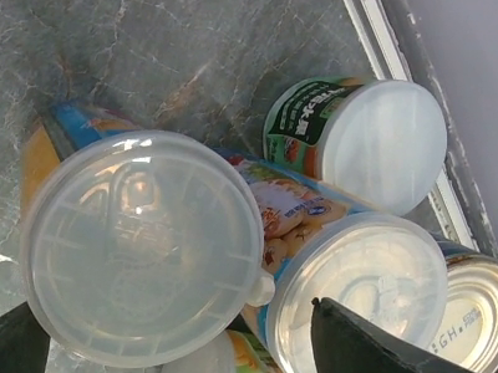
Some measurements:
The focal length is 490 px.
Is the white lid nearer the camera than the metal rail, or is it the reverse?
the white lid
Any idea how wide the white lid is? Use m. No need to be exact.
approx. 0.06 m
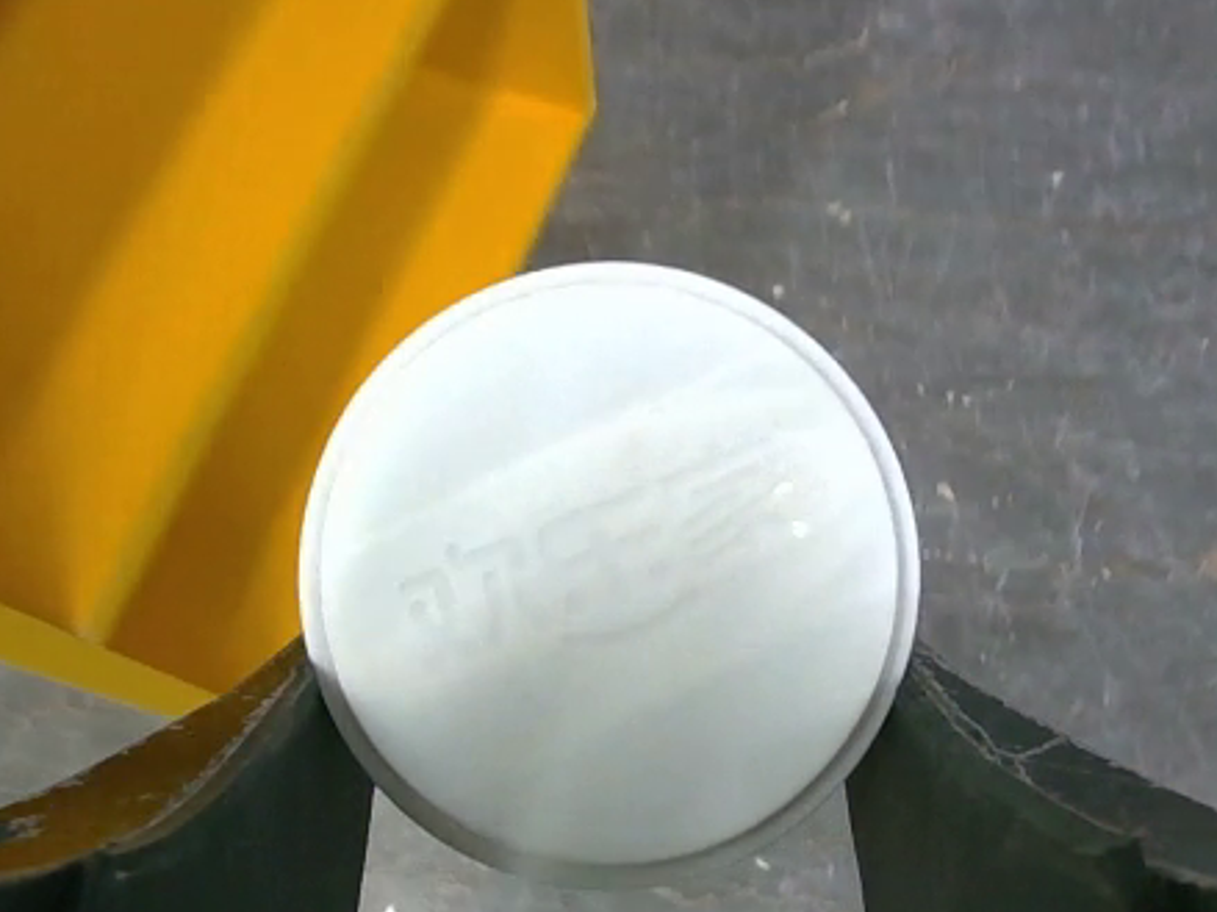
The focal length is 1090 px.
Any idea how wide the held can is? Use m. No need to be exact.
approx. 0.06 m
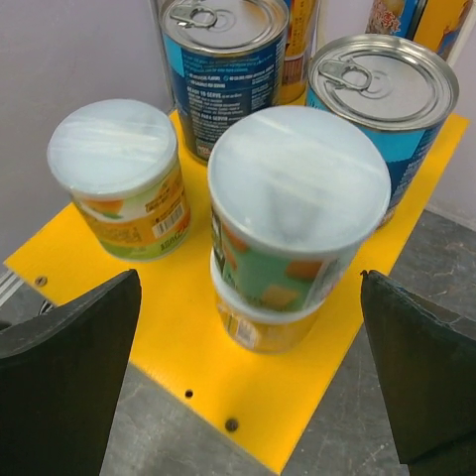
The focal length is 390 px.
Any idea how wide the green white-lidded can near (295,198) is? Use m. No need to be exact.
approx. 0.06 m
